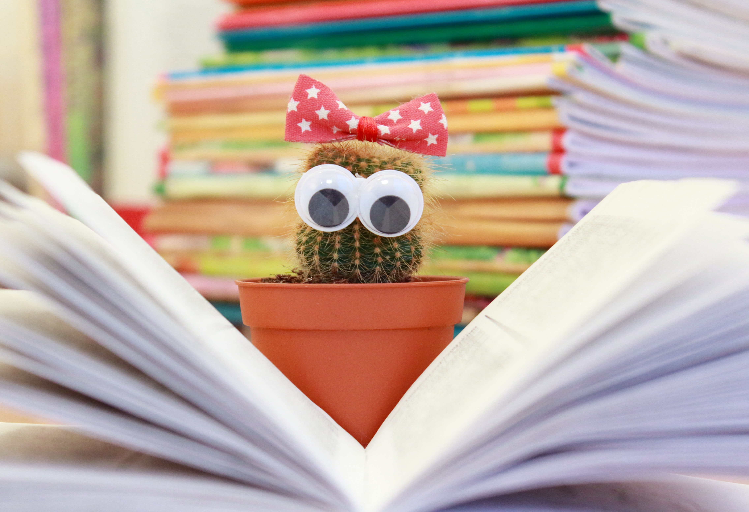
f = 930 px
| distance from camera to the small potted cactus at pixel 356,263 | 10.5 inches |
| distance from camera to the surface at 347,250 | 10.5 inches |
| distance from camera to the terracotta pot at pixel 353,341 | 10.1 inches |
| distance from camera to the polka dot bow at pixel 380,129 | 10.7 inches |
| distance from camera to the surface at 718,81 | 15.1 inches |
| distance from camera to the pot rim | 9.9 inches |
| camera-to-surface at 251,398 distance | 7.6 inches |
